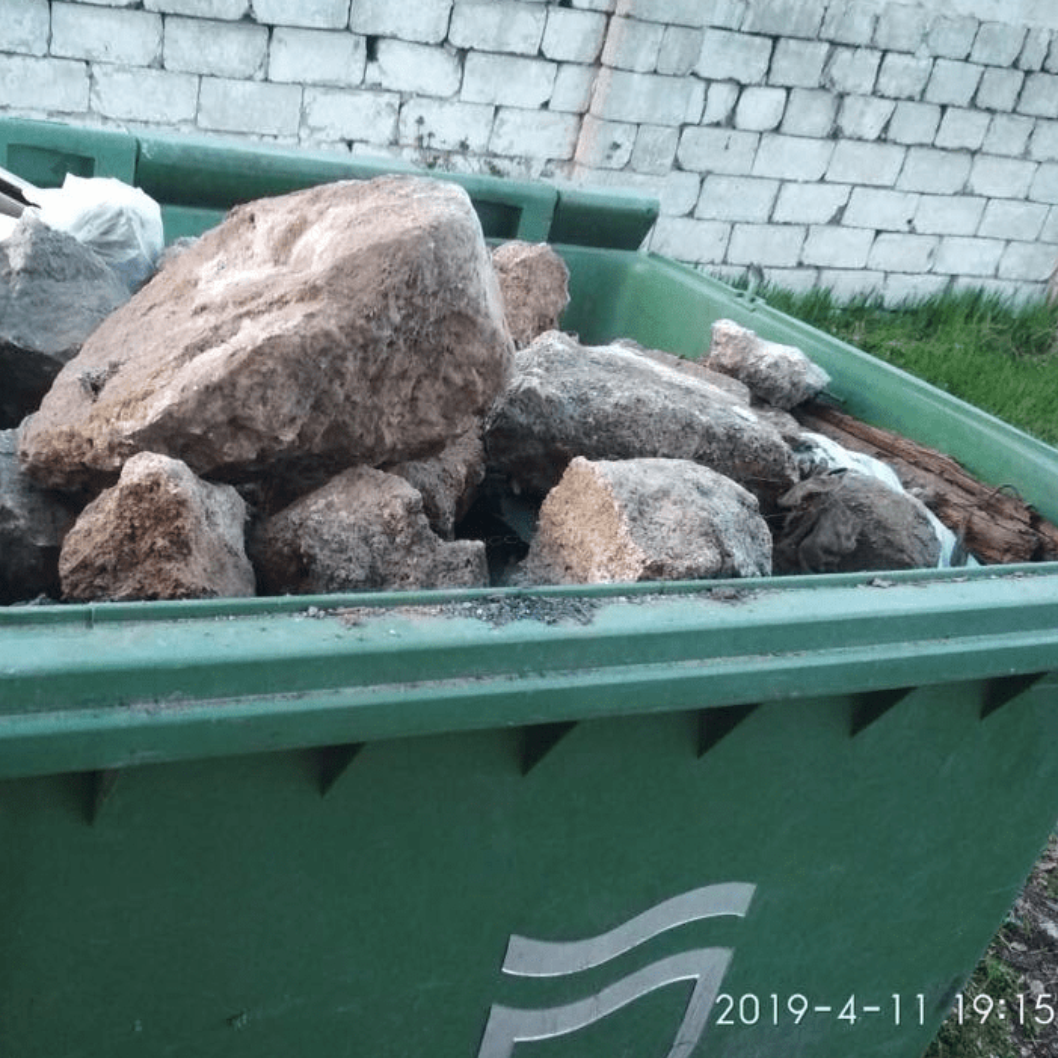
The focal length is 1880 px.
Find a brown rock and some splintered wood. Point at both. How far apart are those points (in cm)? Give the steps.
Brown rock: at (292, 344), depth ≈ 197.2 cm
Splintered wood: at (951, 494), depth ≈ 243.0 cm
Gap in the image plane ≈ 84.3 cm
Depth gap = 243.0 - 197.2 = 45.8 cm
Total distance = sqrt(gap in the image plane^2 + depth gap^2) = sqrt(84.3^2 + 45.8^2) = 95.9 cm
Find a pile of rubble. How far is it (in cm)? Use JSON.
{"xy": [365, 418], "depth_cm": 205.5}
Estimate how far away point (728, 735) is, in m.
1.891
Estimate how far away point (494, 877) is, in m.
1.883
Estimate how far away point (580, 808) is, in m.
1.883
